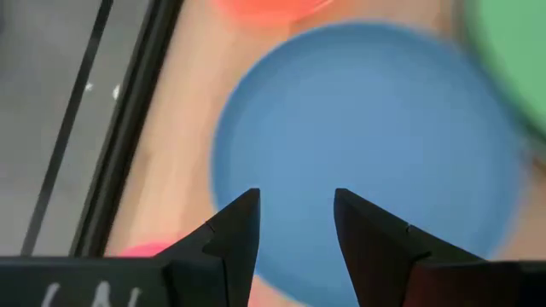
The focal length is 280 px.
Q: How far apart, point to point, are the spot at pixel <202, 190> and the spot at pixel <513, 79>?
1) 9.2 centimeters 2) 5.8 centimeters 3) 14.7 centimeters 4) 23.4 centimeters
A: 4) 23.4 centimeters
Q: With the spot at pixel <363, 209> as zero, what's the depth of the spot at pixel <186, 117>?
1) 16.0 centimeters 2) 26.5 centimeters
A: 1) 16.0 centimeters
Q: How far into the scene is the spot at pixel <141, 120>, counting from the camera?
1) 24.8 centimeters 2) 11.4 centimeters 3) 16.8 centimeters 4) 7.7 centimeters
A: 1) 24.8 centimeters
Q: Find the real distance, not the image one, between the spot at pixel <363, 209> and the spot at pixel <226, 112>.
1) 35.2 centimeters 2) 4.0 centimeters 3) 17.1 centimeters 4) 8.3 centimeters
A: 3) 17.1 centimeters
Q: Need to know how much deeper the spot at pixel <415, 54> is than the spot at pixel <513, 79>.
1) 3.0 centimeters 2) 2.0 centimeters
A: 1) 3.0 centimeters
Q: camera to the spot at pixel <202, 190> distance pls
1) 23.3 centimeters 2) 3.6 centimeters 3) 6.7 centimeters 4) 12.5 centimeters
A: 1) 23.3 centimeters
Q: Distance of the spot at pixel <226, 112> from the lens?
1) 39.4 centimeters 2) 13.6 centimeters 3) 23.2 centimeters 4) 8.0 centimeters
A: 3) 23.2 centimeters
